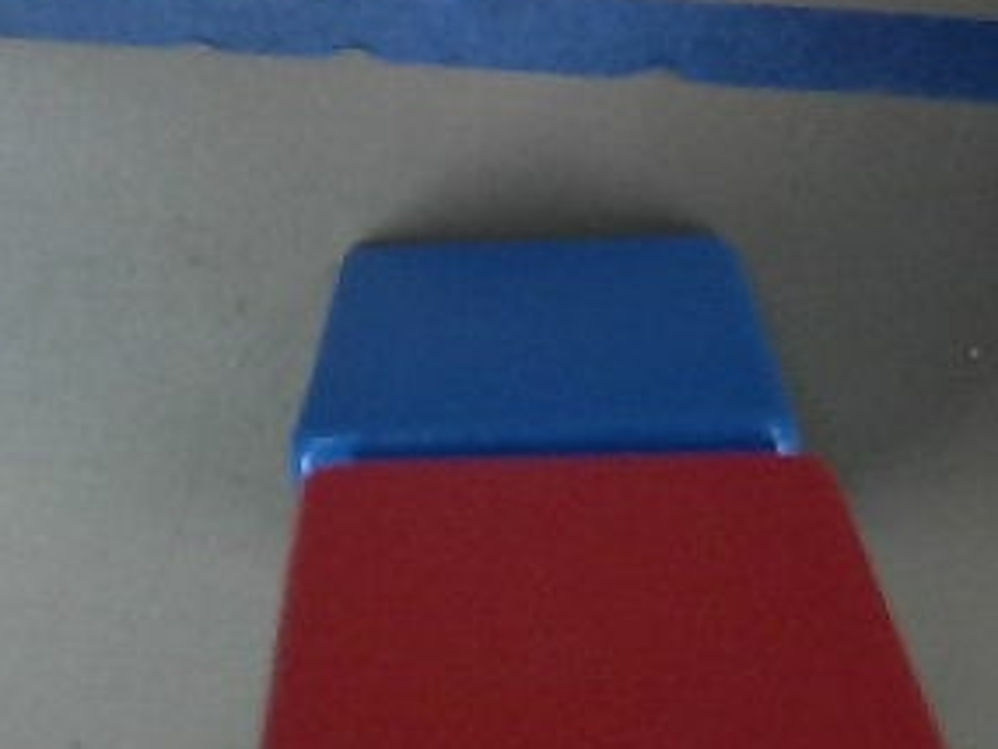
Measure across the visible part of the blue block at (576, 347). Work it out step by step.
Physical span ≈ 4.8 cm
Edges: (315, 361), (766, 338)
Apparent span = √((766 - 315)² + (361 - 338)²) = 452 px
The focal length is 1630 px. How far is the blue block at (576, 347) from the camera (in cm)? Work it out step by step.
Distance from the camera = focal length · physical span / apparent span = 1630 · 4.8 / 452 = 17.3 cm
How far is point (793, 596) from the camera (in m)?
0.13
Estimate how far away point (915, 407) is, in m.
0.21
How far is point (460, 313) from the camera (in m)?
0.18
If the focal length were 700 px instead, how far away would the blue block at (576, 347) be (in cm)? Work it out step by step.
Distance from the camera = focal length · physical span / apparent span = 700 · 4.8 / 452 = 7.4 cm
